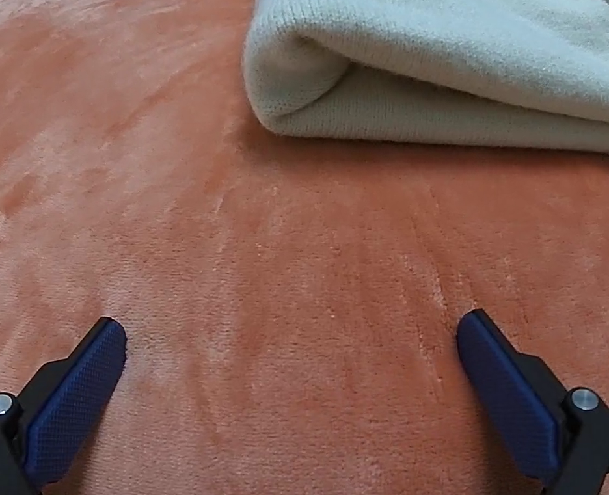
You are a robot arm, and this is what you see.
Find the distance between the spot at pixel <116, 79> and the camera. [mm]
198 mm
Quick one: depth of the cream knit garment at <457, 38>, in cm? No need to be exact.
13 cm
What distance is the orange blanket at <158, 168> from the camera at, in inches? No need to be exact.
6 in
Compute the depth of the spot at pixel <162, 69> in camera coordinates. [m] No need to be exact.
0.20 m
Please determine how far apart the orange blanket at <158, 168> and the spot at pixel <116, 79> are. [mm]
91 mm
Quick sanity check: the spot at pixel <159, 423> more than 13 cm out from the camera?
No
